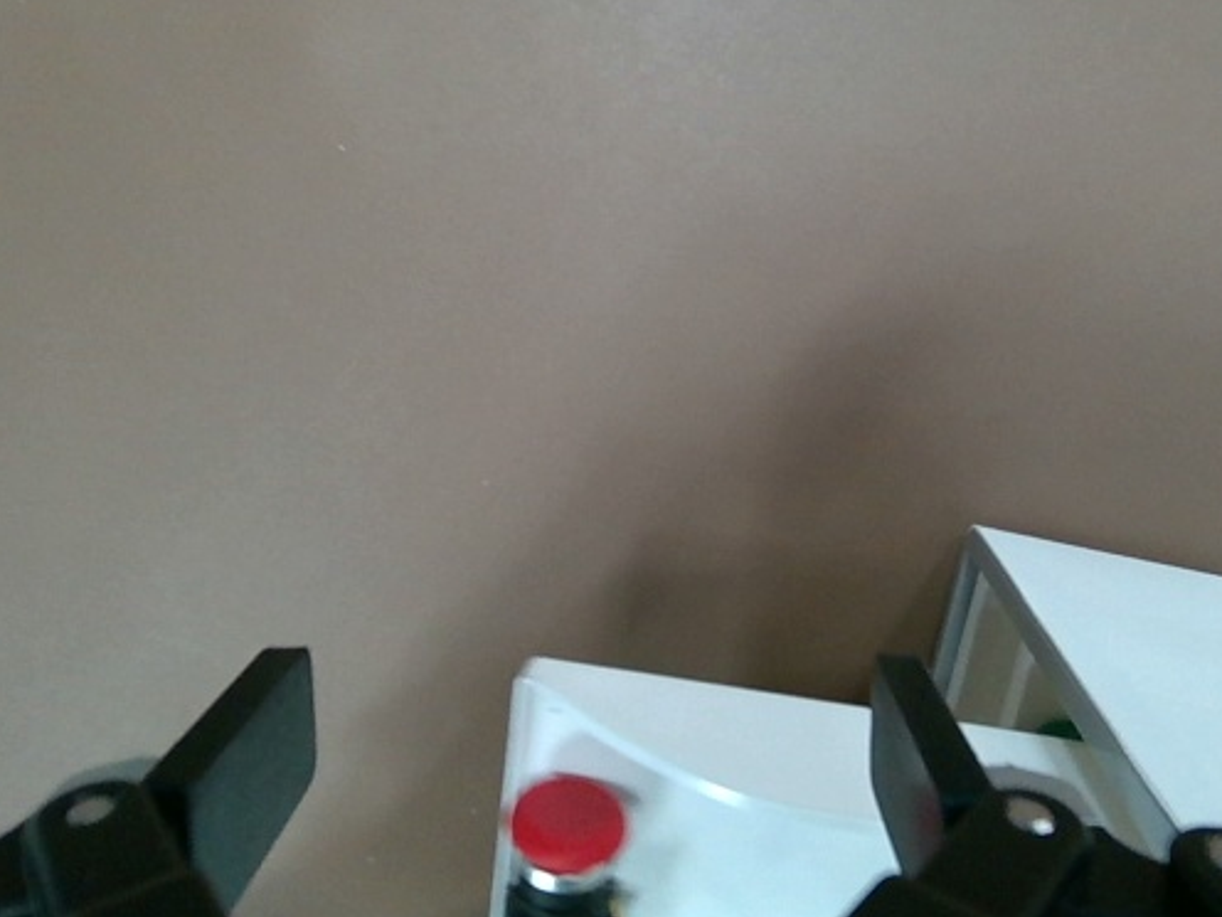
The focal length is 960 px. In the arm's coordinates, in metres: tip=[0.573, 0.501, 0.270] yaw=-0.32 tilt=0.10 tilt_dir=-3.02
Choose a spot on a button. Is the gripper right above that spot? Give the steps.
Button: at (565, 822)
Spot straight below the gripper: (687, 368)
Offset right in the image: about -0.031 m
Offset up in the image: about -0.113 m
Image right, in the arm's axes = (cos(yaw), sin(yaw)) = (cos(-0.32), sin(-0.32)) = (0.949, -0.315)
Image up, in the arm's axes = (-sin(yaw), cos(yaw)) = (0.315, 0.949)
Move = offset right * image right + offset up * image up = -0.031 * (0.949, -0.315) + (-0.113) * (0.315, 0.949) = (-0.065, -0.097) m
Target = tip + move = (0.573, 0.501) + (-0.065, -0.097) = (0.508, 0.404) m
Length of the move = sqrt((-0.065)^2 + (-0.097)^2) = 0.117 m
Lined up (within 0.02 m)? 0.117 >= 0.02, so no
